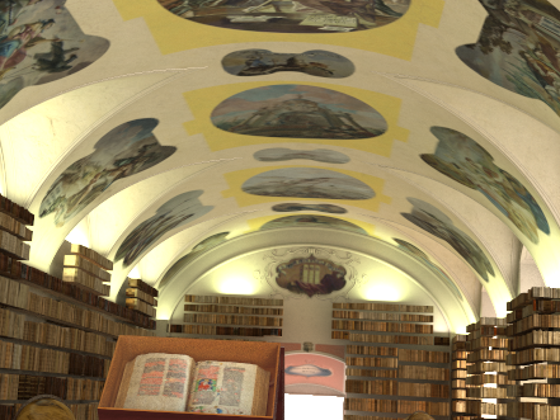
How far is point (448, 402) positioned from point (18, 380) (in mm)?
19567

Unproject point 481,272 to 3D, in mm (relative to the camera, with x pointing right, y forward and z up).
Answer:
(5657, 31957, -1729)

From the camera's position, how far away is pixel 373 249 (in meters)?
39.5

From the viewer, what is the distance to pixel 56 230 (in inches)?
976

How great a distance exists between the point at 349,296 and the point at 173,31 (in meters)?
22.3

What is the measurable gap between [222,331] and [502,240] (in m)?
12.5

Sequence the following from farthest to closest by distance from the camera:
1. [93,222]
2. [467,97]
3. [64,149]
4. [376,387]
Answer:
[376,387]
[93,222]
[64,149]
[467,97]

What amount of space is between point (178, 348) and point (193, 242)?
28.8 meters

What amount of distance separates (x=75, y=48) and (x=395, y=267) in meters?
23.4

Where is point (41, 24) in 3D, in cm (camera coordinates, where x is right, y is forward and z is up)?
(-346, 1610, 269)

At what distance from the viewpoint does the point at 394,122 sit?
23233mm

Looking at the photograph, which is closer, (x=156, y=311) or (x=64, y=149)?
(x=64, y=149)

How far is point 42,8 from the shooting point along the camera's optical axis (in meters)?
15.6

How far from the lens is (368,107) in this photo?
2262 centimetres

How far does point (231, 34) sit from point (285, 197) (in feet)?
51.2

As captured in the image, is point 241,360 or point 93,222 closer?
point 241,360

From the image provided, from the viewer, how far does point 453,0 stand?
15578 mm

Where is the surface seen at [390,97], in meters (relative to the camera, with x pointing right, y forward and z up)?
(2.10, 21.45, 2.16)

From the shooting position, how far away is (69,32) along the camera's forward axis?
55.1ft

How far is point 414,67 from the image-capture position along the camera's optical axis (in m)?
19.2

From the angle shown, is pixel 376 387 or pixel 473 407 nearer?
pixel 473 407

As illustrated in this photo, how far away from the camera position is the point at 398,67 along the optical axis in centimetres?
1949

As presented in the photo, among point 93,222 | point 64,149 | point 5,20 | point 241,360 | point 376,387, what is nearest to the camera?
point 241,360
